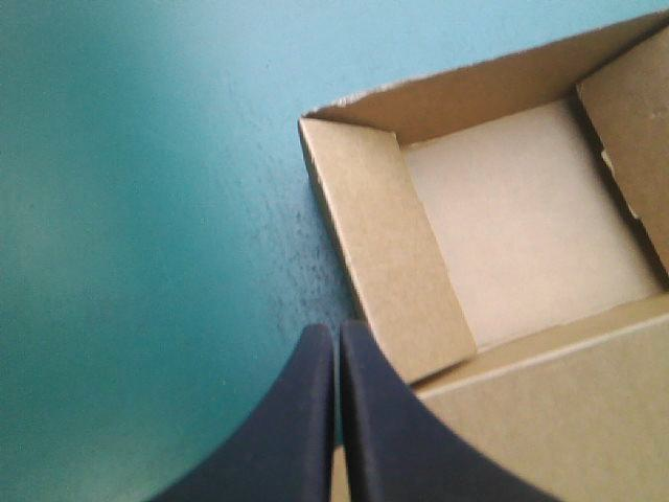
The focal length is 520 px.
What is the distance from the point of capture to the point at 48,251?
0.408 m

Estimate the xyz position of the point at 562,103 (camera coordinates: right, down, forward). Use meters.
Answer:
(0.186, -0.098, 0.417)

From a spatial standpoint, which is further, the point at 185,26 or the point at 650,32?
the point at 185,26

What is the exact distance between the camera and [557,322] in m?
0.376

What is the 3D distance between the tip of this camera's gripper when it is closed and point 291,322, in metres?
0.278

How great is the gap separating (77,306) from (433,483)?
0.394 m

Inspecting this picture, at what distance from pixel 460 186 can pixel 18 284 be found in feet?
1.144

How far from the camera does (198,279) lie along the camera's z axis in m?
0.402

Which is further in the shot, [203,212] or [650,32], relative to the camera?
[203,212]

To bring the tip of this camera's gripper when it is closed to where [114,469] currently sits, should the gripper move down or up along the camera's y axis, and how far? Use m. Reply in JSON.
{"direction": "down", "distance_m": 0.138}

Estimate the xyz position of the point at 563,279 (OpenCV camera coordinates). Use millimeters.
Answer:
(172, 40, 383)

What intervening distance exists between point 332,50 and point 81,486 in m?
0.392

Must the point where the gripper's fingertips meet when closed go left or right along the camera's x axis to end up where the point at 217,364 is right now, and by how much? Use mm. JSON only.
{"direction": "left", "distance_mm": 85}

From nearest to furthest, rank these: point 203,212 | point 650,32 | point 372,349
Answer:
point 372,349, point 650,32, point 203,212

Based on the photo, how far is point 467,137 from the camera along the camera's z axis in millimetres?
415

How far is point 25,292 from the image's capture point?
0.399m

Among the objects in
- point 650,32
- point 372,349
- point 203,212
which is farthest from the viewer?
point 203,212

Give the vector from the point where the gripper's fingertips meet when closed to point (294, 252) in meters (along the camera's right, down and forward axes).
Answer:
(-0.030, -0.010, 0.289)

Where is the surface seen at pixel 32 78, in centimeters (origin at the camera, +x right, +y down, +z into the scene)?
(-25.7, -12.7, 45.3)

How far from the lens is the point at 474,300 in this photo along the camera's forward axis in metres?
0.381

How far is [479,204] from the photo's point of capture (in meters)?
0.400

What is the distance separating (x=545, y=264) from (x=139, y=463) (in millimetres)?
324

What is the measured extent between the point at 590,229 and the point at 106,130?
0.396m

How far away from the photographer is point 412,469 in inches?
2.52

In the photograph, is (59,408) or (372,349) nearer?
(372,349)

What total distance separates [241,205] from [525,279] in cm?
22.6

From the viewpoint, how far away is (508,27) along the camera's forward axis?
0.468 meters
